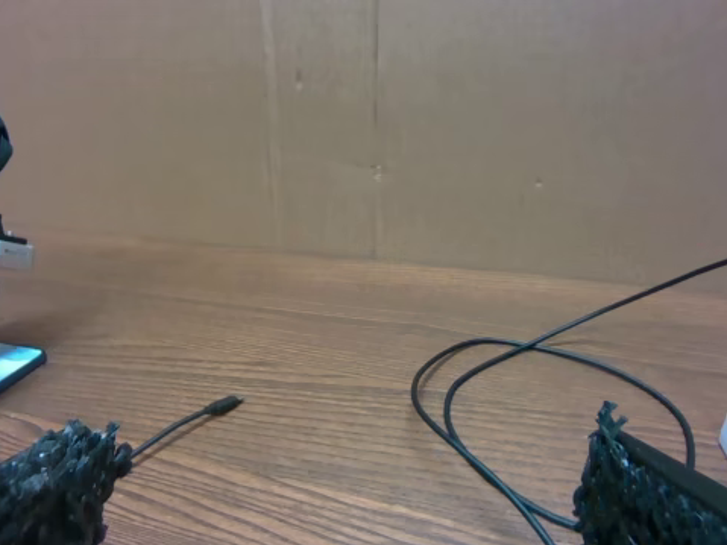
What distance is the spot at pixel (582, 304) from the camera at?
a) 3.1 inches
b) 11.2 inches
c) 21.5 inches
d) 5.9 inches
c
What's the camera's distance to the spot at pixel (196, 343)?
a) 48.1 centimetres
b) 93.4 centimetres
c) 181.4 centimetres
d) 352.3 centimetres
a
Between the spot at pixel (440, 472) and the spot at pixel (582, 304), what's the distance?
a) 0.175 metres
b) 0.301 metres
b
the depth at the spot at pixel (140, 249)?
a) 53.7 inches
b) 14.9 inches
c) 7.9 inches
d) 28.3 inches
d
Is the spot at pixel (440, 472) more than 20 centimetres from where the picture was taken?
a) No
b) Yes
b
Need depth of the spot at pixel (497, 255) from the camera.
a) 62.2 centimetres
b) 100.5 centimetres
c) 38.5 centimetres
a
